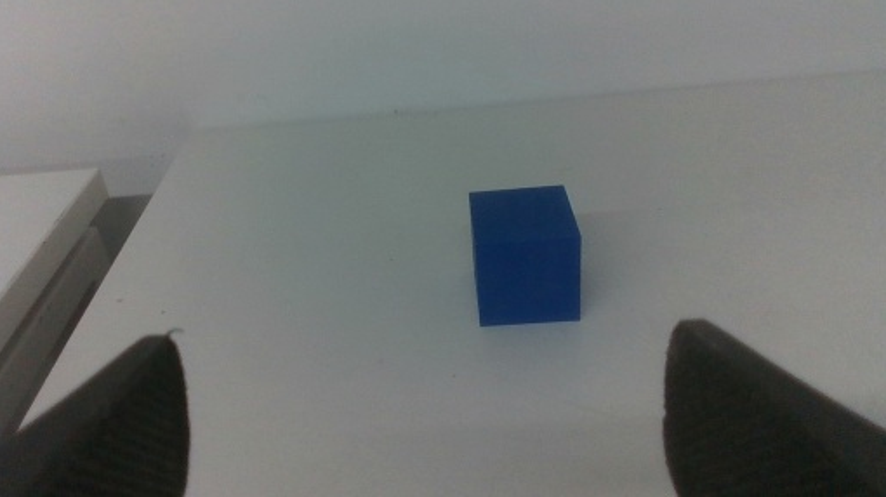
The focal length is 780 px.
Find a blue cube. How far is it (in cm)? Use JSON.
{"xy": [527, 254], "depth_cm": 37.3}
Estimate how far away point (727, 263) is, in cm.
42.2
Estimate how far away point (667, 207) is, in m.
0.476
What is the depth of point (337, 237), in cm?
49.0
